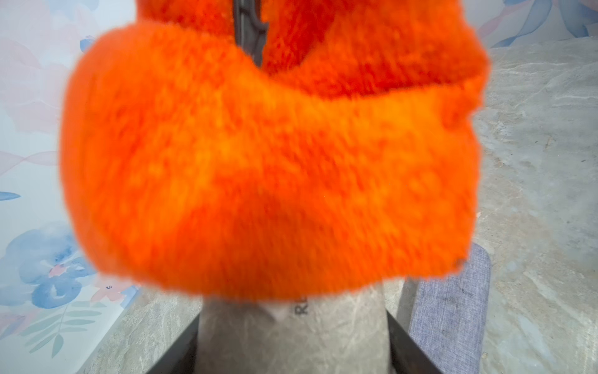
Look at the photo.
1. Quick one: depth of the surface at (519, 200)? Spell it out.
Two hundred seventy-five millimetres.
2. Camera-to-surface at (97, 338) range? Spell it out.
Four hundred fifty-three millimetres.
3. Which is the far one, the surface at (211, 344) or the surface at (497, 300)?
The surface at (497, 300).
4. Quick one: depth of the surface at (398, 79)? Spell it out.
Fifty-seven millimetres.
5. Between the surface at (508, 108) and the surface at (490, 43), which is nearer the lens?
The surface at (508, 108).
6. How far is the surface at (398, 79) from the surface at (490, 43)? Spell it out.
Six hundred fifty-two millimetres.
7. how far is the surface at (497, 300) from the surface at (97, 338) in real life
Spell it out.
Seven hundred fifteen millimetres.
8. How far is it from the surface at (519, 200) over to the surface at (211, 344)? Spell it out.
Three hundred eighty-four millimetres.
